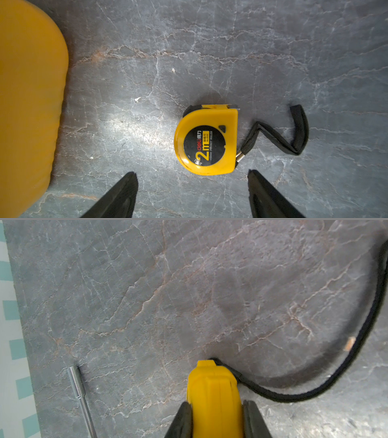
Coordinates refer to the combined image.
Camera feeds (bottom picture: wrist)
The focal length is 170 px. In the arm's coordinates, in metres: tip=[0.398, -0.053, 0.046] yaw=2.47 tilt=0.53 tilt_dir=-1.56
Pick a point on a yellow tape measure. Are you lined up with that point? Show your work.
Yellow tape measure: pixel (212, 385)
Going straight down, the gripper lands at: (216, 413)
Gap right in the image ≈ 0.003 m
Gap up in the image ≈ 0.020 m
Image right, in the arm's axes = (cos(yaw), sin(yaw)) = (cos(2.47), sin(2.47)) = (-0.783, 0.622)
Image up, in the arm's axes = (-sin(yaw), cos(yaw)) = (-0.622, -0.783)
Move = gap right × image right + gap up × image up = 0.003 × (-0.783, 0.622) + 0.020 × (-0.622, -0.783) = (-0.015, -0.014) m
New position = tip + move = (0.398, -0.053) + (-0.015, -0.014) = (0.383, -0.067) m
Length of the move = √((-0.015)² + (-0.014)²) = 0.021 m
Lined up (within 0.02 m)? 0.021 ≥ 0.02, so no
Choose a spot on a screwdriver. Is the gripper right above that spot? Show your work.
Screwdriver: pixel (86, 411)
Going straight down, the gripper lands at: (216, 413)
Gap right in the image ≈ -0.166 m
Gap up in the image ≈ -0.053 m
Image right, in the arm's axes = (cos(yaw), sin(yaw)) = (cos(2.47), sin(2.47)) = (-0.783, 0.622)
Image up, in the arm's axes = (-sin(yaw), cos(yaw)) = (-0.622, -0.783)
Move = gap right × image right + gap up × image up = -0.166 × (-0.783, 0.622) + (-0.053) × (-0.622, -0.783) = (0.163, -0.062) m
New position = tip + move = (0.398, -0.053) + (0.163, -0.062) = (0.561, -0.115) m
Length of the move = √(0.163² + (-0.062)²) = 0.174 m
Lined up (within 0.02 m)? 0.174 ≥ 0.02, so no
